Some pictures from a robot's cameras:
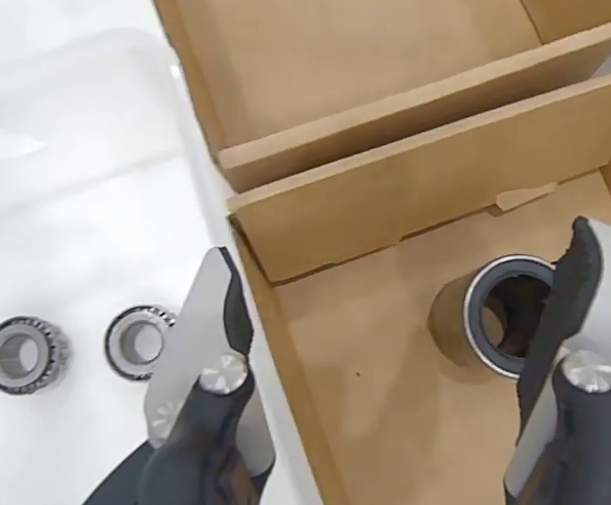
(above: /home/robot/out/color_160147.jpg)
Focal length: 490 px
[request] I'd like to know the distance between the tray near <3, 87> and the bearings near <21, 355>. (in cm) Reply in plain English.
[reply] approx 14 cm
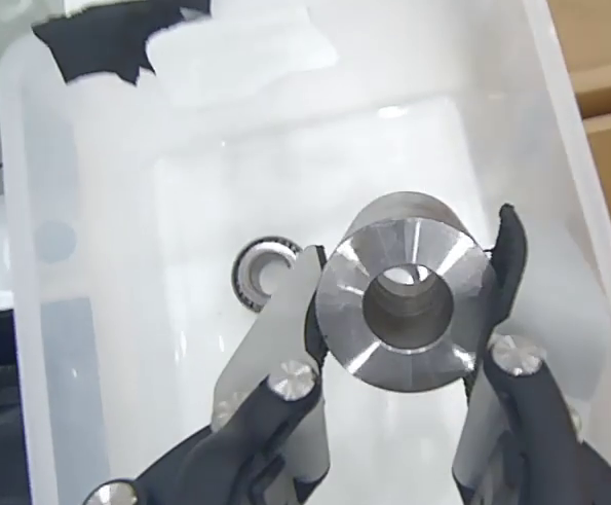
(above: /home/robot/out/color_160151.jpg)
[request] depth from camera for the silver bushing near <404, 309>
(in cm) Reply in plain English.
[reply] Approximately 11 cm.
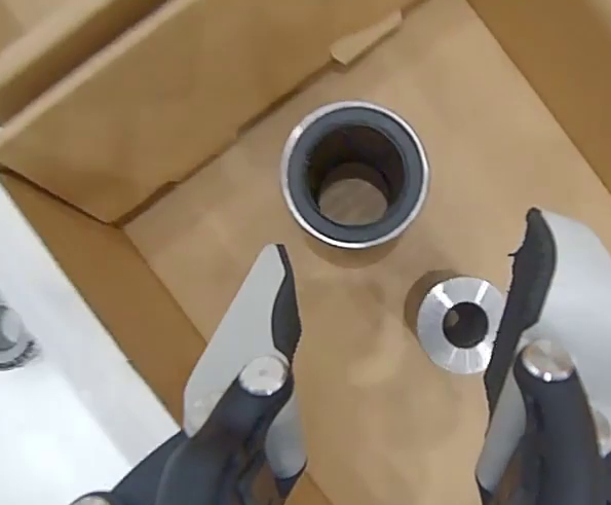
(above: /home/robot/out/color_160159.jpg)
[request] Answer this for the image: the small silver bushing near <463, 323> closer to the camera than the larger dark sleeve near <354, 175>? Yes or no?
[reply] Yes
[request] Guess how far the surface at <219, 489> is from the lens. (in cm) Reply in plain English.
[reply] The depth is 7 cm.
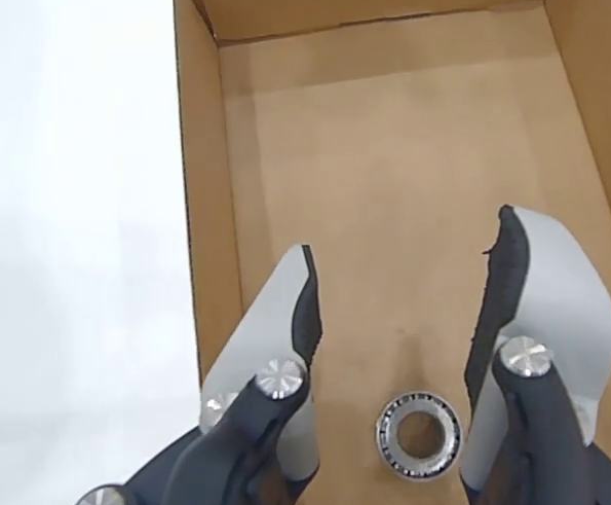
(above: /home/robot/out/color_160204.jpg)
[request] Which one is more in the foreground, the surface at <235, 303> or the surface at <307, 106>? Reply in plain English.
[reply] The surface at <235, 303> is closer to the camera.
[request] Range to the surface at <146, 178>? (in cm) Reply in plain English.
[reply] It's roughly 28 cm from the lens.
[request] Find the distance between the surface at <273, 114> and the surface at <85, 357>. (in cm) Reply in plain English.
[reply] The distance is about 16 cm.
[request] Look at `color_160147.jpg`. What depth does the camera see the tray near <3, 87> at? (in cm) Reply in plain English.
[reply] The tray near <3, 87> sits about 20 cm away.
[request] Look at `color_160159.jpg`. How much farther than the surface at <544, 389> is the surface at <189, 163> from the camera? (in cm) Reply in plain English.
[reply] About 16 cm further away.
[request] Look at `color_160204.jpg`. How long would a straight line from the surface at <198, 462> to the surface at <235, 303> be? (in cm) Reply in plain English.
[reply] Just about 16 cm.
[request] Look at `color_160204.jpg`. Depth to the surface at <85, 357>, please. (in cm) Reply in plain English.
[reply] About 26 cm from the camera.
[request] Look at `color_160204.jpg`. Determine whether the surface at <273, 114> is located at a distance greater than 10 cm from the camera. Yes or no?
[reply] Yes
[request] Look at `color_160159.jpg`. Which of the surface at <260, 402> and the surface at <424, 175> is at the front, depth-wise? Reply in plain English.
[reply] Closer: the surface at <260, 402>
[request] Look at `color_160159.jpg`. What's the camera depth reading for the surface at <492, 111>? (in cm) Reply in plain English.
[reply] 23 cm from the camera.
